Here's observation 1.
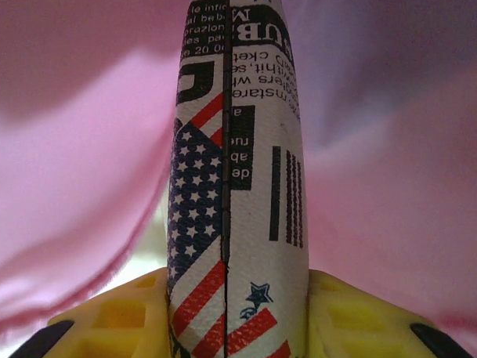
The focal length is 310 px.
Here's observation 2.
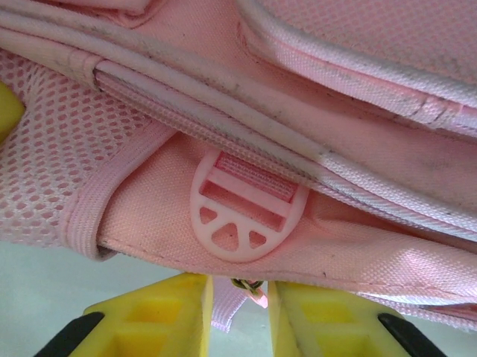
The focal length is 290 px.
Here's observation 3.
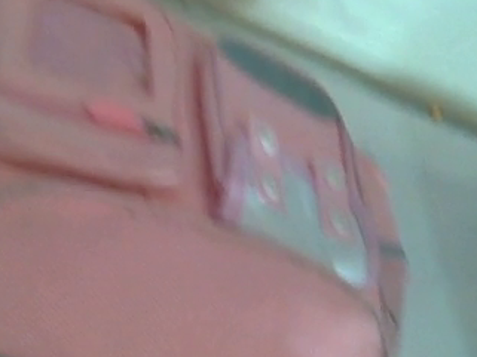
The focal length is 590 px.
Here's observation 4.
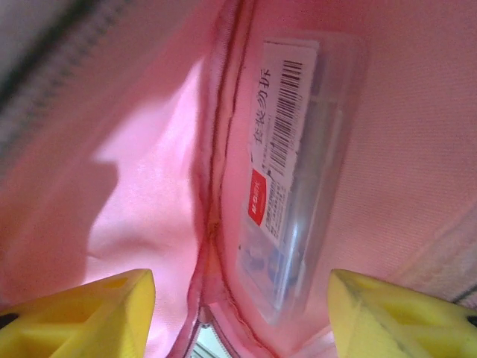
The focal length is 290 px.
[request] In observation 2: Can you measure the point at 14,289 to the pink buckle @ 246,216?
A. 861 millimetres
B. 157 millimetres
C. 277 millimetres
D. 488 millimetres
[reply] C.
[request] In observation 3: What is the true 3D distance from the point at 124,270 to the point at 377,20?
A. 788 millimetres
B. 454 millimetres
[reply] B.
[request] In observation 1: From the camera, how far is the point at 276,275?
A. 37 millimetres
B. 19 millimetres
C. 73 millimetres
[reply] C.
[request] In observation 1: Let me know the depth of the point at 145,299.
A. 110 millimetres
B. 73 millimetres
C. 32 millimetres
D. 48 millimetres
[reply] B.
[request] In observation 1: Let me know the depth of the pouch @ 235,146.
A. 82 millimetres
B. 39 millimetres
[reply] A.
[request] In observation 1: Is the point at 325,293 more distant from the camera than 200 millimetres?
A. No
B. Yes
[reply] A.
